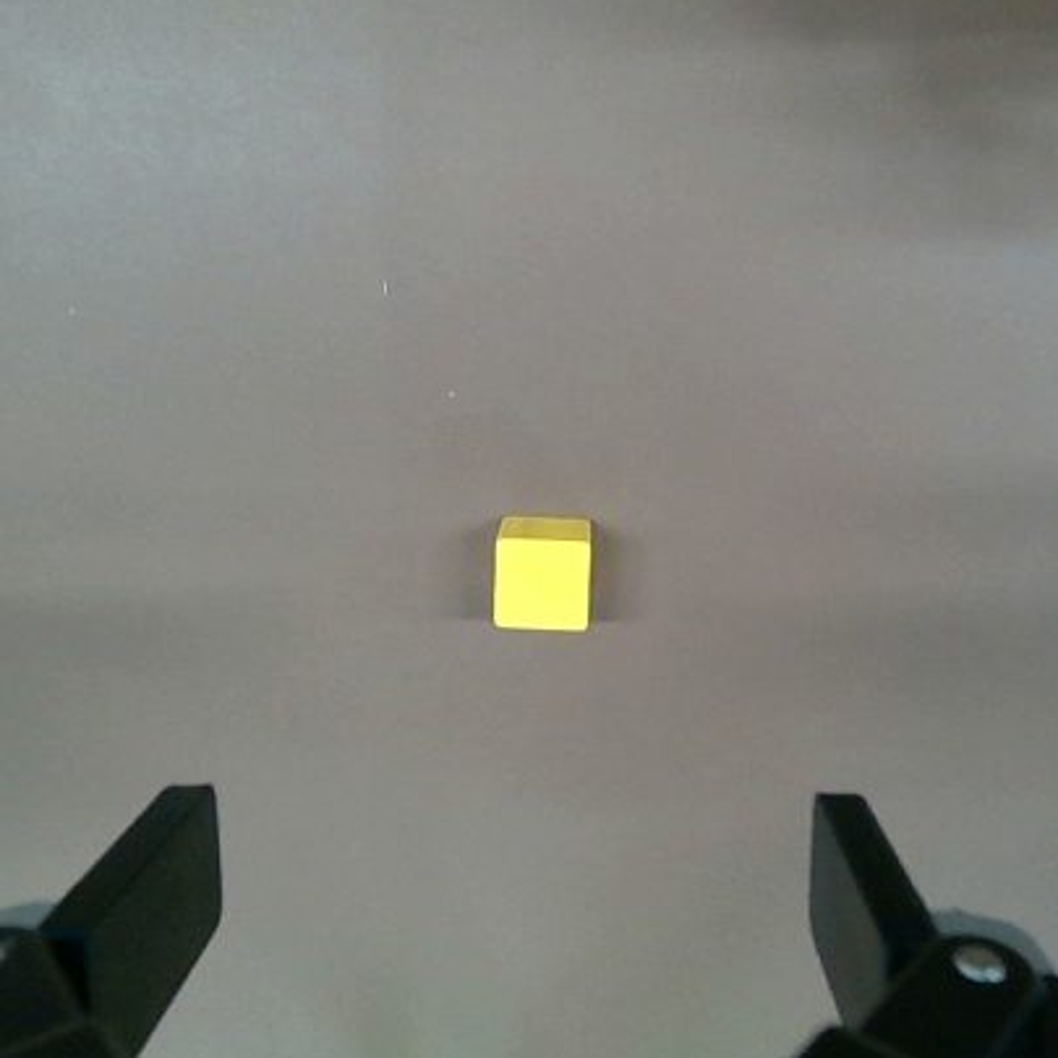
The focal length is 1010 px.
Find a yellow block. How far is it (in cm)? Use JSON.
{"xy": [542, 562], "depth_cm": 52.8}
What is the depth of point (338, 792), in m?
0.612
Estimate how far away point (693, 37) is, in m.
0.524
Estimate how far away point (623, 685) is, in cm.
59.6
